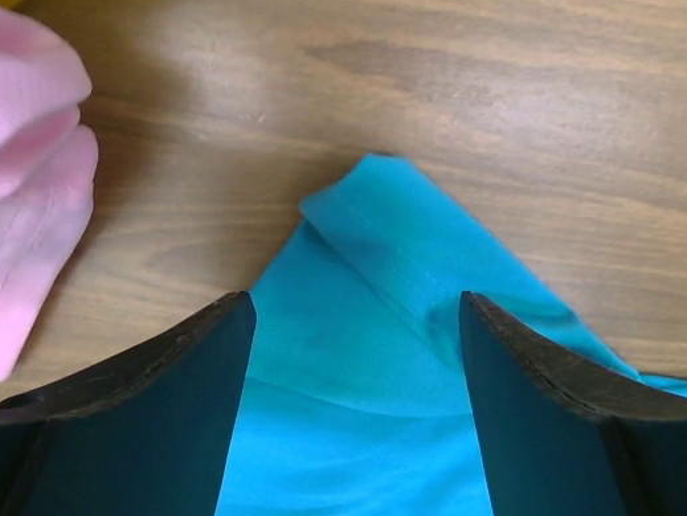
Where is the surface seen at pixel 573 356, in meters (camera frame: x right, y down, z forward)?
(0.042, 0.018, 0.093)

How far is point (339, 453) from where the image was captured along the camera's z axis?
0.20 metres

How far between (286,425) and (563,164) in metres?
0.14

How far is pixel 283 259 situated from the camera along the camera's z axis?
18.2cm

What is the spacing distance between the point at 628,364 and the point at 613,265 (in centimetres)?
4.6

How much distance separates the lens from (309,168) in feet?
0.57

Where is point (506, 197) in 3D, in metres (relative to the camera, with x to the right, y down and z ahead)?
(0.058, -0.021, 0.181)

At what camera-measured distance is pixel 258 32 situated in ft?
0.52

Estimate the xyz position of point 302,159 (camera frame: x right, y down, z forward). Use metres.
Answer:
(-0.013, -0.033, 0.172)

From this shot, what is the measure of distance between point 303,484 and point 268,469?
1.6 centimetres

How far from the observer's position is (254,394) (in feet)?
0.64

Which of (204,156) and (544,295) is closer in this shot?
(204,156)

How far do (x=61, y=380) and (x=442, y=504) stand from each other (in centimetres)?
18.0

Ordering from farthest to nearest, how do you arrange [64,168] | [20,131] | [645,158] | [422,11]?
[645,158] → [422,11] → [64,168] → [20,131]

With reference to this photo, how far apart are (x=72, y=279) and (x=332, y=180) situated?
0.09 meters

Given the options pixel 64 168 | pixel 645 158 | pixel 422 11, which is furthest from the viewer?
pixel 645 158

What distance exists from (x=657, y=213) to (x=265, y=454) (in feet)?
0.57

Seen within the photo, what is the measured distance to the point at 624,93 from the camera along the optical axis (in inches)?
6.72

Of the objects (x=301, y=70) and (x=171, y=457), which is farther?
(x=301, y=70)

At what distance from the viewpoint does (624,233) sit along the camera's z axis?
18.8 centimetres

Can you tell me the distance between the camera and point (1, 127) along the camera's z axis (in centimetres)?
9.0

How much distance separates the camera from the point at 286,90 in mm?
164

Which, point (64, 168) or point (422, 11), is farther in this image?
point (422, 11)
